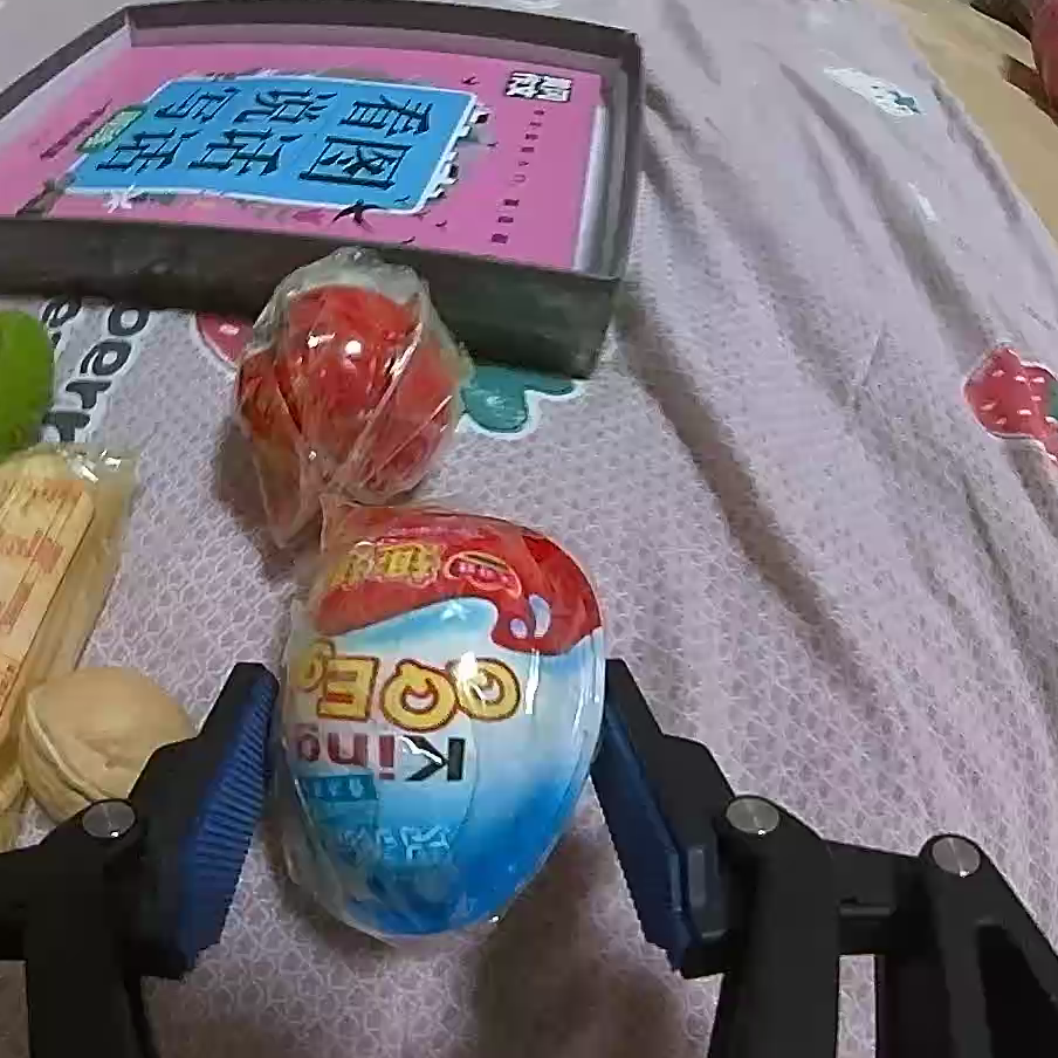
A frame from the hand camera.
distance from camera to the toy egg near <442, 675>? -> Around 9.5 centimetres
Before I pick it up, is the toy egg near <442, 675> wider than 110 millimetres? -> No
